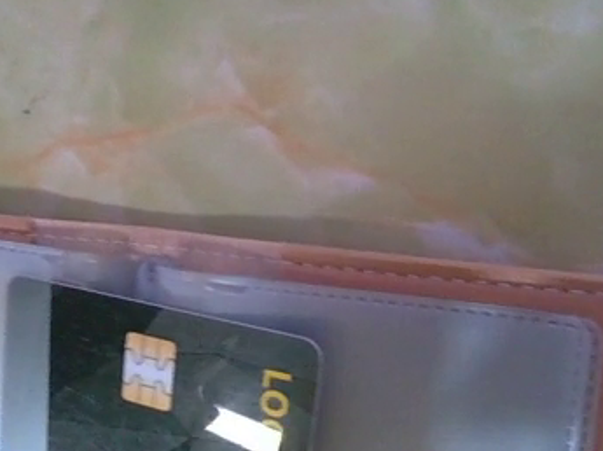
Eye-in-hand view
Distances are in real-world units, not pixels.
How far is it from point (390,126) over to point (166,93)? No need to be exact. 4 cm
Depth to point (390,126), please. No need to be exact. 10 cm
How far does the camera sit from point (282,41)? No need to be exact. 10 cm
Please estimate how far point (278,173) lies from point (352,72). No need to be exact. 2 cm
